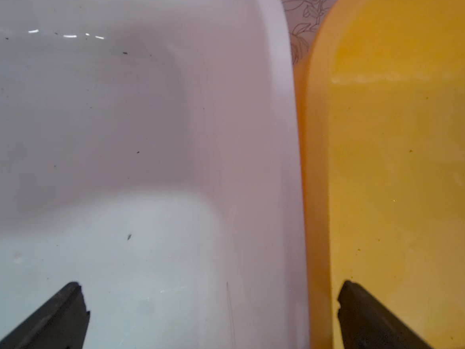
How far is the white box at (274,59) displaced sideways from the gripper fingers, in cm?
right 1.8 cm
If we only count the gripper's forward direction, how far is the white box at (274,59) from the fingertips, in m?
0.023 m
